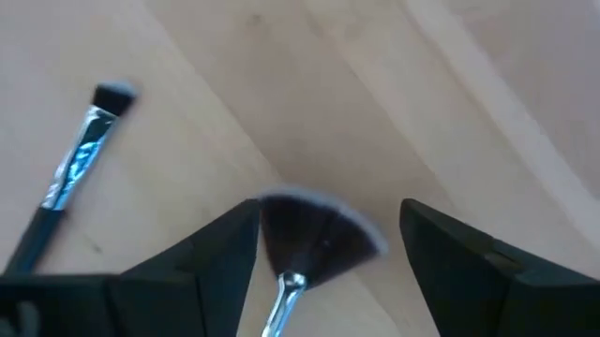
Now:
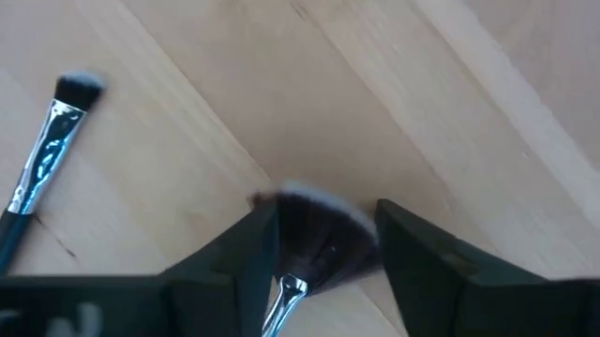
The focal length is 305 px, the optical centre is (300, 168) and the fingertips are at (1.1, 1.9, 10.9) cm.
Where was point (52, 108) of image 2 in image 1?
[89, 113]
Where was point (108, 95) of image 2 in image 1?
[139, 102]
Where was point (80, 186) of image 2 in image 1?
[109, 186]
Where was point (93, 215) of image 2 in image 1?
[118, 213]
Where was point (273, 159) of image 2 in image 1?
[286, 164]
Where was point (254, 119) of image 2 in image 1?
[270, 127]
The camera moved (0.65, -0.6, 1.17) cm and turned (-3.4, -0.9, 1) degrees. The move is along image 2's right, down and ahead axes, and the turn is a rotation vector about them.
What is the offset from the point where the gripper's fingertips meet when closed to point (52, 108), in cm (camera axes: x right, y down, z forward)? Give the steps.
Match in image 1: (89, 113)
Lens distortion: small
Corrected for the turn = (89, 113) rotated by (3.4, 0.9, -1) degrees = (92, 98)
Shift in x = 92 - 52 = 40 px
Pixels from centre = 92 - 300 = -208 px
Depth = (focal length * move right - pixels from centre * move ahead) / shift = (305 * 0.65 - (-208) * 1.17) / 40 = (198.25 - (-243.36)) / 40 = 441.61 / 40 = 11.0 cm
Right of the camera = (x - centre x) * depth / focal length = (52 - 300) * 11.0 / 305 = -8.9 cm
Down from the camera = (y - centre y) * depth / focal length = (108 - 168) * 11.0 / 305 = -2.2 cm
From the fingertips = (right, down, depth) - fingertips = (-8.9, -2.2, 11.0) - (1.1, 1.9, 10.9) = (-10.0, -4.1, 0.1) cm
Between the fingers? no
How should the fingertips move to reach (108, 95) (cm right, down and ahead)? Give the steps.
Match in image 1: (139, 102)
Lens distortion: small
Corrected for the turn = (139, 102) rotated by (3.4, 0.9, -1) degrees = (142, 86)
Shift in x = 142 - 108 = 34 px
Pixels from centre = 142 - 300 = -158 px
Depth = (focal length * move right - pixels from centre * move ahead) / shift = (305 * 0.65 - (-158) * 1.17) / 34 = (198.25 - (-184.86)) / 34 = 383.11 / 34 = 11.3 cm
Right of the camera = (x - centre x) * depth / focal length = (108 - 300) * 11.3 / 305 = -7.1 cm
Down from the camera = (y - centre y) * depth / focal length = (95 - 168) * 11.3 / 305 = -2.7 cm
From the fingertips = (right, down, depth) - fingertips = (-7.1, -2.7, 11.3) - (1.1, 1.9, 10.9) = (-8.2, -4.6, 0.4) cm
Between the fingers? no
